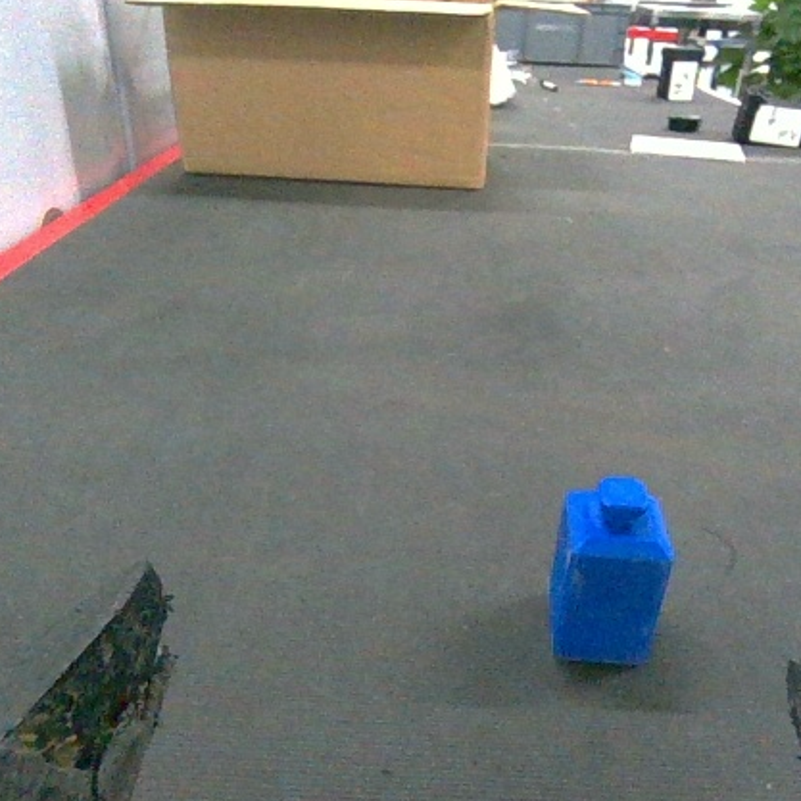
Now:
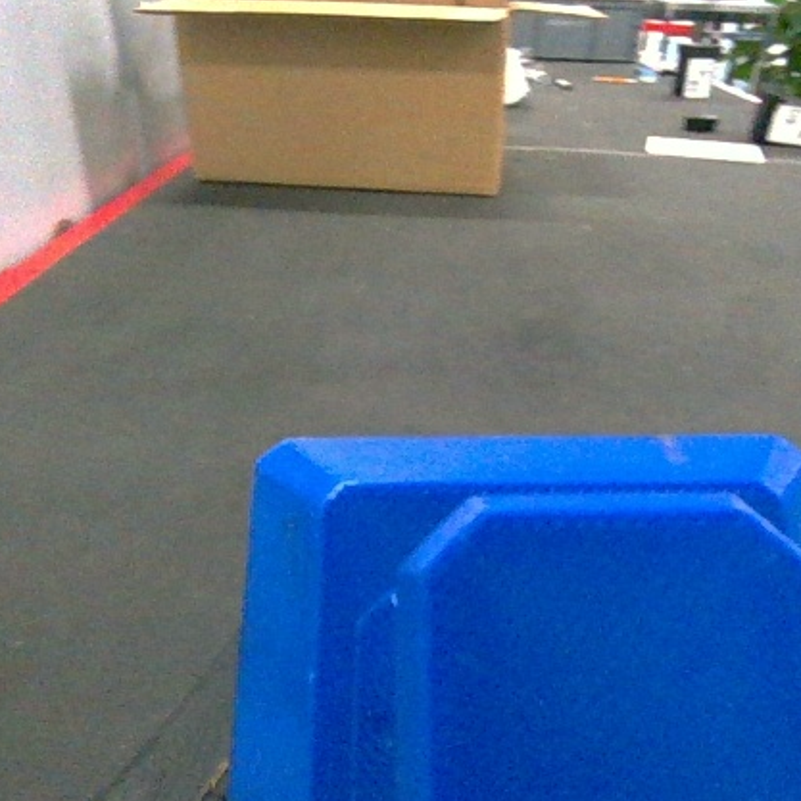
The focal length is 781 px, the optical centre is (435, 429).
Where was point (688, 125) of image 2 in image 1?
[671, 125]
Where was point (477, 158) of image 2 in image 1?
[463, 152]
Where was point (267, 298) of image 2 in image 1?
[255, 283]
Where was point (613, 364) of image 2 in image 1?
[595, 344]
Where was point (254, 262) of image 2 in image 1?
[242, 249]
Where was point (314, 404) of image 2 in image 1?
[300, 381]
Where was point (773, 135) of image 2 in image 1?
[753, 135]
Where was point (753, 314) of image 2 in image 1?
[733, 299]
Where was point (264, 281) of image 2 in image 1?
[251, 267]
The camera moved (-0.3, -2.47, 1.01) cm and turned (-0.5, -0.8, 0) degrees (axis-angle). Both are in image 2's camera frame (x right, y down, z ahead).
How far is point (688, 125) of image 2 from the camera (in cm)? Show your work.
In image 1: (671, 125)
Lens distortion: small
Corrected for the turn = (671, 125) rotated by (0.5, 0.8, 0) degrees = (684, 116)
Parallax in y = 116 - 125 = -9 px, too small to triangulate
Depth by eye ≈ 168.3 cm
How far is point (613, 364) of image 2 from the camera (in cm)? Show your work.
In image 1: (595, 344)
Lens distortion: small
Corrected for the turn = (595, 344) rotated by (0.5, 0.8, 0) degrees = (607, 337)
Parallax in y = 337 - 364 = -27 px
Pixels from centre = 337 - 429 = -92 px
Depth = (focal length × move down - pixels from centre × move ahead) / parallax = (781 × (-2.47) - (-92) × 1.01) / (-27) = (-1929.07 - (-92.92)) / (-27) = -1836.15 / (-27) = 68.0 cm
